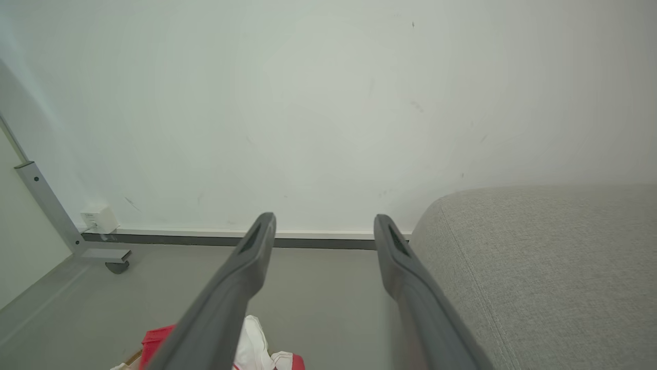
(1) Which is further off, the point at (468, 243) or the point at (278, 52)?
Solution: the point at (278, 52)
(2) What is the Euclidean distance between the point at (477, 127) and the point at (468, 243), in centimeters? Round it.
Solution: roughly 39 centimetres
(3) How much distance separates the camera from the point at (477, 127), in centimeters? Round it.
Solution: roughly 58 centimetres
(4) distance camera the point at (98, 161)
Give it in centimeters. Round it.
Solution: roughly 76 centimetres
